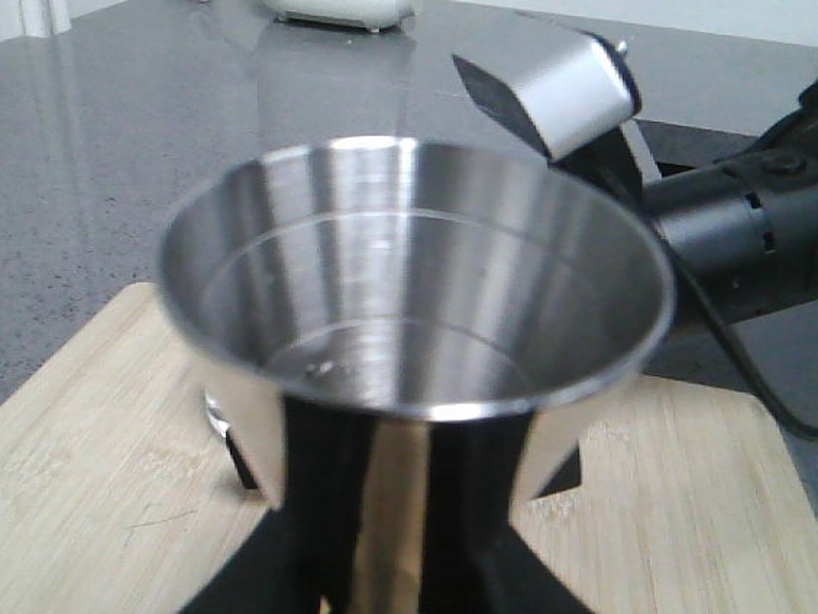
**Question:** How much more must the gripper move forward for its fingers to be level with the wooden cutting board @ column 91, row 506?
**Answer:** 8.6 cm.

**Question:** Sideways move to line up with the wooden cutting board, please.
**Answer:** 8.6 cm left.

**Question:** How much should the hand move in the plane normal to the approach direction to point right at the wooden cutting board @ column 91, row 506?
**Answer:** 8.6 cm left; 5.7 cm down.

